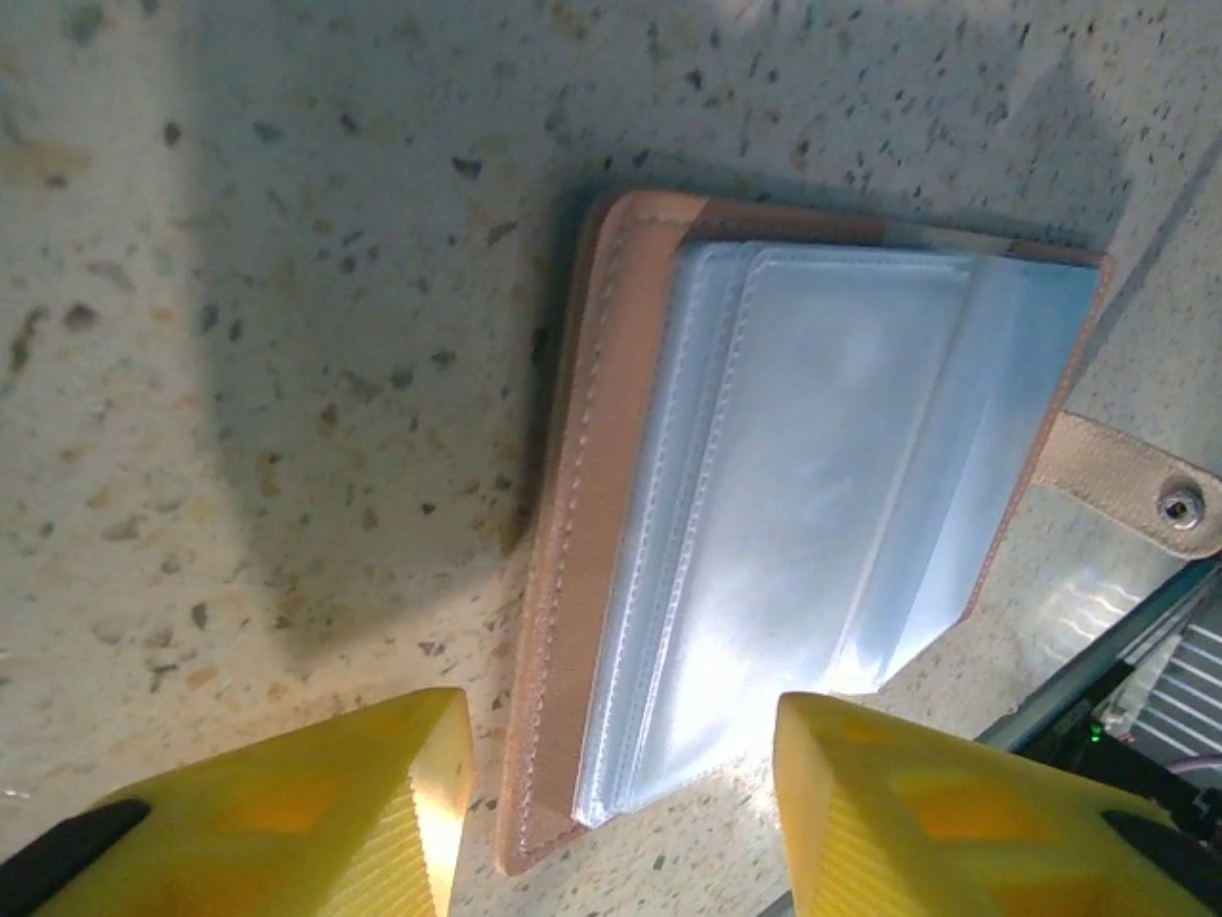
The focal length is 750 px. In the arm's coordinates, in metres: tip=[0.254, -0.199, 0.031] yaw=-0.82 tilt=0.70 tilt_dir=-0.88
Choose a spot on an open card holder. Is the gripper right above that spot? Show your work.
Open card holder: at (804, 516)
Going straight down, the gripper lands at: (546, 659)
Error right in the image ≈ 0.045 m
Error up in the image ≈ 0.009 m
Image right, in the arm's axes = (cos(yaw), sin(yaw)) = (cos(-0.82), sin(-0.82)) = (0.682, -0.731)
Image up, in the arm's axes = (-sin(yaw), cos(yaw)) = (0.731, 0.682)
Move = error right * image right + error up * image up = 0.045 * (0.682, -0.731) + 0.009 * (0.731, 0.682) = (0.037, -0.027) m
Goal = tip + move = (0.254, -0.199) + (0.037, -0.027) = (0.291, -0.226) m
Length of the move = sqrt(0.037^2 + (-0.027)^2) = 0.046 m
Lined up (within 0.02 m)? 0.046 >= 0.02, so no
